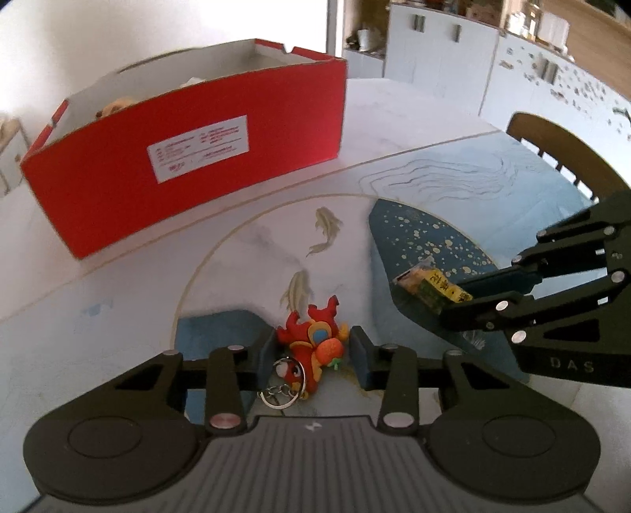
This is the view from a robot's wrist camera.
point (207, 261) camera range - 20.5 cm
point (348, 181) to point (109, 448) depth separation - 22.7 cm
camera range to point (514, 87) - 129.6 cm
point (417, 305) depth (from camera) - 18.4 cm
